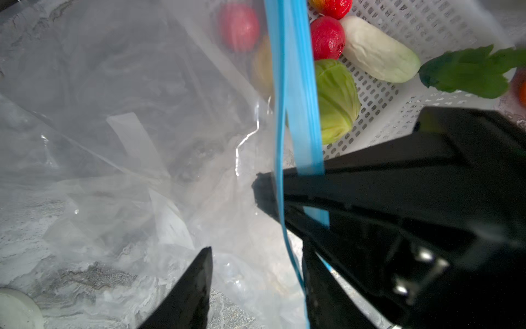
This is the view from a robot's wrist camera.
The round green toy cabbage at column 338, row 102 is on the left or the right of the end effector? Right
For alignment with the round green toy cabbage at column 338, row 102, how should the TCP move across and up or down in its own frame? 0.092 m to the right and 0.044 m up
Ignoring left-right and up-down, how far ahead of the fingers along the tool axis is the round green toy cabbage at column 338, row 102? 0.146 m
